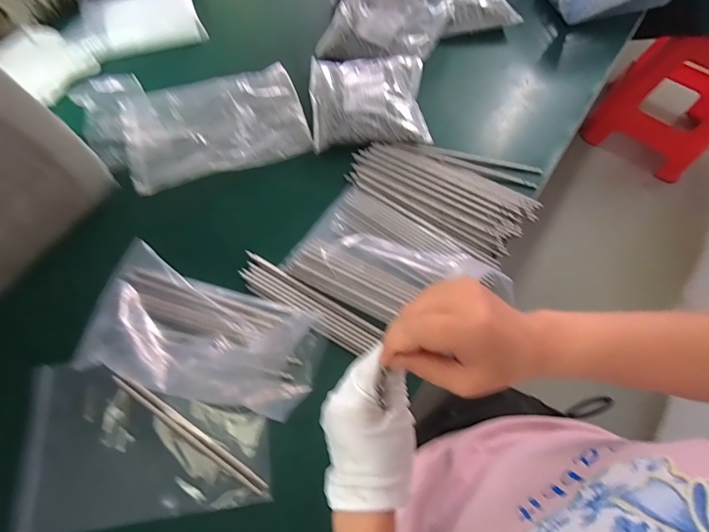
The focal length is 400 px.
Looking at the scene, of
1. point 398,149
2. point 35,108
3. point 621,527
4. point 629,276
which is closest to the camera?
point 621,527

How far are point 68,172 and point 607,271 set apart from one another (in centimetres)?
192.4

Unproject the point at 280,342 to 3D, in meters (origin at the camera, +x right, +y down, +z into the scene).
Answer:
(-0.101, 0.104, 0.552)

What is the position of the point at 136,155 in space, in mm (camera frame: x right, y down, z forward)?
(-344, -174, 639)

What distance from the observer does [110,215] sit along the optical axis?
2.066ft

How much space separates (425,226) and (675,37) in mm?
1228

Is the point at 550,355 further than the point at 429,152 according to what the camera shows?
No

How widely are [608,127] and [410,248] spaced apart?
129.7 centimetres

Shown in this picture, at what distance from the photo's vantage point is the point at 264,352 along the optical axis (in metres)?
0.544

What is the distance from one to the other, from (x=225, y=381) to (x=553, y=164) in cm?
60.2

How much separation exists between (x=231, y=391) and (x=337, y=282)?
20.2 centimetres

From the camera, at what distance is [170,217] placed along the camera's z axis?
604 millimetres

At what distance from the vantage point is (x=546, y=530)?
23.9 cm

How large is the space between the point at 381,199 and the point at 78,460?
53.0 centimetres

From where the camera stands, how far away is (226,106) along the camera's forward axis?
2.274ft

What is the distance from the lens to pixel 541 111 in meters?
0.721

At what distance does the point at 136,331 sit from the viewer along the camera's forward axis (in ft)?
1.732

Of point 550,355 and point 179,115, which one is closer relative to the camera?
point 550,355

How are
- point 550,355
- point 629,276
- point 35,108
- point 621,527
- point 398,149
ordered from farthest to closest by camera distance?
point 629,276 > point 398,149 > point 35,108 > point 550,355 > point 621,527

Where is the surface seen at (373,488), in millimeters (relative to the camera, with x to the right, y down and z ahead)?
(14, 160, 291)

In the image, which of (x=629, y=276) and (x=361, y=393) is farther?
(x=629, y=276)

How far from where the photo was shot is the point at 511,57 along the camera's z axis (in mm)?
819

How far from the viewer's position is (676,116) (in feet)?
5.300
